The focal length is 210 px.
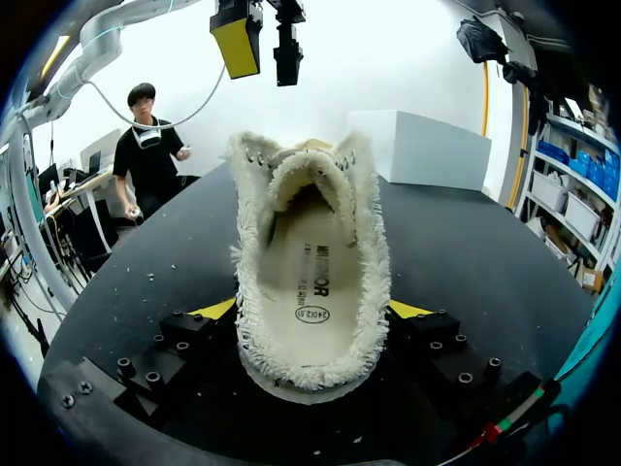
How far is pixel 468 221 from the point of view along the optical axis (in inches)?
9.31

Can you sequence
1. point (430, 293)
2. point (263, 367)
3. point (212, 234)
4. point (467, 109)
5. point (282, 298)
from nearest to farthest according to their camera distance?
point (263, 367), point (282, 298), point (430, 293), point (212, 234), point (467, 109)

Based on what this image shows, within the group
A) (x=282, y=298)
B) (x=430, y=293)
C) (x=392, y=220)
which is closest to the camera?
(x=282, y=298)

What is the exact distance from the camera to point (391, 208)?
26.4cm

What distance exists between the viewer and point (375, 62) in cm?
110.4

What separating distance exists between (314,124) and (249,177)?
147.8 centimetres

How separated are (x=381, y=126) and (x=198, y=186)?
0.389 meters

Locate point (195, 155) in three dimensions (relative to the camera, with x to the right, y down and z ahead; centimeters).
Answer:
(-96.6, -62.3, 143.5)

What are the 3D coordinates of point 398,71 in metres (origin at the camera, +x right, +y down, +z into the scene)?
(0.676, -1.235, 1.125)

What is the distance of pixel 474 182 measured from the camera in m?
0.368

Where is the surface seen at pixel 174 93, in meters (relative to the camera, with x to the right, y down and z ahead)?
(-1.124, -1.121, 1.111)

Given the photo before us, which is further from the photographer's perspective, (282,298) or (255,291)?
(282,298)

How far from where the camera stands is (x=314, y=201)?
0.153m

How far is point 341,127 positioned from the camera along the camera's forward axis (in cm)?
139.2

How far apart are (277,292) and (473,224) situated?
0.284 metres

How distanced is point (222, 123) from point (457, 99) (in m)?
2.008

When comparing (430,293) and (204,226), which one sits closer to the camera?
(430,293)

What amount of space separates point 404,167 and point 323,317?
34.8 centimetres

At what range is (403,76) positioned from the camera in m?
1.143

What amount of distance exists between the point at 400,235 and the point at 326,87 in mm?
1469

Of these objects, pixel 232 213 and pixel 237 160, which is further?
pixel 232 213

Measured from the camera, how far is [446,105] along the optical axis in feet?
4.012

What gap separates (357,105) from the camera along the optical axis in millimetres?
1303
